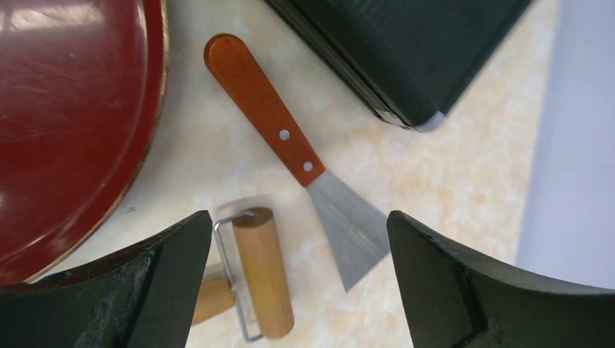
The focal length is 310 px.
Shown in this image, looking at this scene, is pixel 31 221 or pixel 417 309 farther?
pixel 31 221

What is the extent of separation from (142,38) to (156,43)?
0.013 meters

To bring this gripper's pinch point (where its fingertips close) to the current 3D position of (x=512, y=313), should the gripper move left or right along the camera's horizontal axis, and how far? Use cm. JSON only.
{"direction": "right", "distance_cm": 4.4}

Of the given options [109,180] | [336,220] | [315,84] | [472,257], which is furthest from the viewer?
[336,220]

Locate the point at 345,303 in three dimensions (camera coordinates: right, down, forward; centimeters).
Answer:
(3.7, 12.4, 30.5)

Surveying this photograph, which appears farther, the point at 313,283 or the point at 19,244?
the point at 313,283

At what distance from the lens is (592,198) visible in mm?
316

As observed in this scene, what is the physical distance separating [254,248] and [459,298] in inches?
6.13

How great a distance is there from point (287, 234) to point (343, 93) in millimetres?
119

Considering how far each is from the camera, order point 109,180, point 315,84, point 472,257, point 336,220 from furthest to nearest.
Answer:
1. point 336,220
2. point 315,84
3. point 109,180
4. point 472,257

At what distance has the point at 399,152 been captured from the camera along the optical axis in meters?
0.274

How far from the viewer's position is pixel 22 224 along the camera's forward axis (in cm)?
17.6

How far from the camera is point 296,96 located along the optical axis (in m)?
0.222

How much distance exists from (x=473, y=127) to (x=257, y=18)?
0.225m

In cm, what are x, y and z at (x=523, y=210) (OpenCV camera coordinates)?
(26.4, 4.2, 38.0)

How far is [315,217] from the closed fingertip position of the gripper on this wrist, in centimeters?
11.3

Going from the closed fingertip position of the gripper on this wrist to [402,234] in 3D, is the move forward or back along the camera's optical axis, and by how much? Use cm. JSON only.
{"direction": "back", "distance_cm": 2.1}

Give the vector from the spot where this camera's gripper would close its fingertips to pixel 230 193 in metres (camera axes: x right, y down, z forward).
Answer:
(-0.051, -0.008, 0.075)

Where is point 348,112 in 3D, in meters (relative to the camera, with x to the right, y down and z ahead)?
(0.031, -0.049, 0.242)

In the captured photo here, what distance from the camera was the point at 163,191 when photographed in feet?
0.675

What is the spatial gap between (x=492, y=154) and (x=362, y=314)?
0.698 feet

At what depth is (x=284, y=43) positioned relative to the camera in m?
0.207

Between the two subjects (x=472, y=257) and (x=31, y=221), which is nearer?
(x=472, y=257)

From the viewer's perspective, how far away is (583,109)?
303 millimetres

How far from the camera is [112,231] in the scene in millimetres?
201

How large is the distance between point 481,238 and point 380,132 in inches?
8.18

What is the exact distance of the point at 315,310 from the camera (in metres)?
0.292
